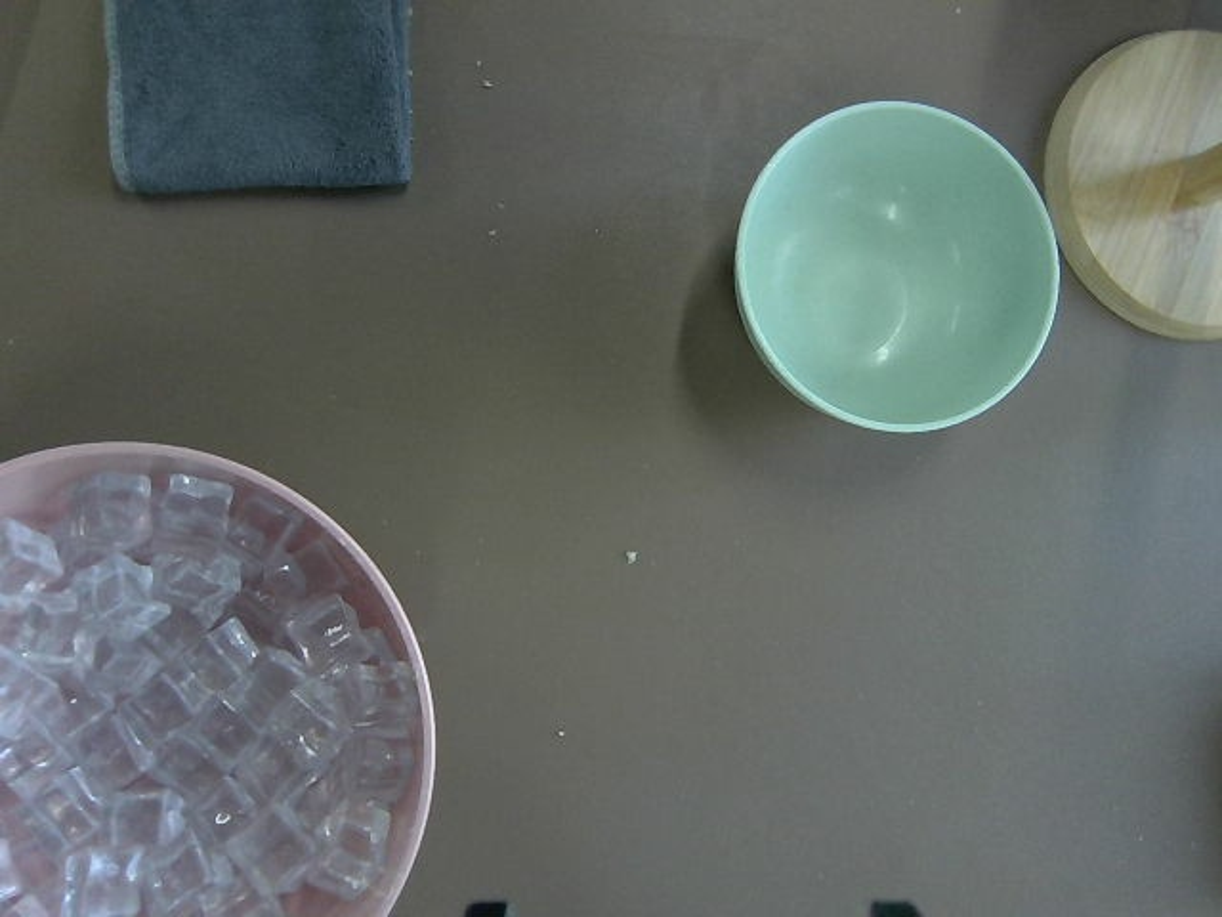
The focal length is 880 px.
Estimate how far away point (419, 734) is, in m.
0.290
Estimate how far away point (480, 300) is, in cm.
39.2
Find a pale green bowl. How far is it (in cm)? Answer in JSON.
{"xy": [898, 272], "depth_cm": 40.0}
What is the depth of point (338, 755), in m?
0.319
